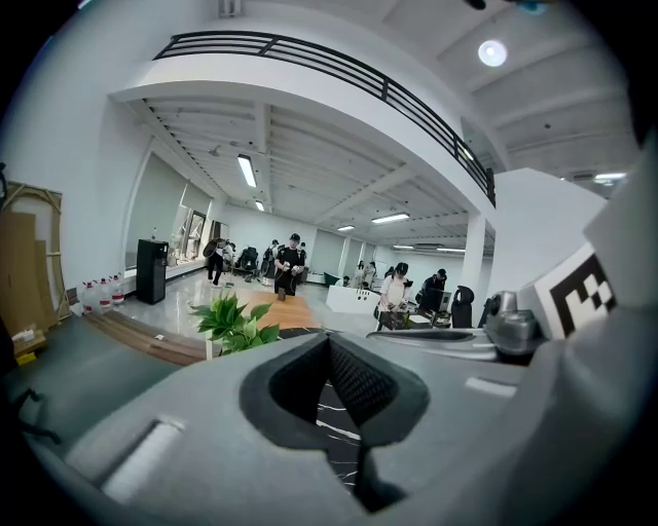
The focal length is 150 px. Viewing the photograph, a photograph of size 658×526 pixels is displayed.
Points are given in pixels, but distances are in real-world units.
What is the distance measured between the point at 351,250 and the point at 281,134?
3991 mm

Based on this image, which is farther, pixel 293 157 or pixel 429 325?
pixel 293 157

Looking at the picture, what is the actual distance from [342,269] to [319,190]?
2.640 metres

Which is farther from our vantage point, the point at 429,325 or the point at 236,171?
the point at 236,171

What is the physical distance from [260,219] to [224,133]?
3251 mm

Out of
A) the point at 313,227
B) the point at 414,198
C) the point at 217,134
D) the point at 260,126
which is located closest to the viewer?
the point at 260,126

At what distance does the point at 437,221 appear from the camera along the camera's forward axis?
3.249 m

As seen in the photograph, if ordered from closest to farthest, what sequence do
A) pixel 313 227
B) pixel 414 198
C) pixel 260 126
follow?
pixel 260 126
pixel 414 198
pixel 313 227

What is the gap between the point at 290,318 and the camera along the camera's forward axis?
1.444 m

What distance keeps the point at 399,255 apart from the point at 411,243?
936 mm

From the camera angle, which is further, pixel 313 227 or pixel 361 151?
pixel 313 227

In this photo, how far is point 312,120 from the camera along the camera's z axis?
1.415 metres

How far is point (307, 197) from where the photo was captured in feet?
13.420

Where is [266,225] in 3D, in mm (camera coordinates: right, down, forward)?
(-2016, -1162, 4856)

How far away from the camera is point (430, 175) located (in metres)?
1.547

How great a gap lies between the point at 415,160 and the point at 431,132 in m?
0.936

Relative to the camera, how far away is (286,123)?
1503 mm

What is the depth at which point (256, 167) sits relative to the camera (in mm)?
2695

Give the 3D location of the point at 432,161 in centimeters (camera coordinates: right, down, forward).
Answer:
(118.2, -112.5, 139.0)

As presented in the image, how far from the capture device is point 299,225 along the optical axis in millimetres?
5114

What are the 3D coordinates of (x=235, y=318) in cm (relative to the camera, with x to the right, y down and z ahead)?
(-26.0, 16.6, 38.7)

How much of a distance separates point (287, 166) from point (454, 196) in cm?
286.2

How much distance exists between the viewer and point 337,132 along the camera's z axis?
1.545 metres
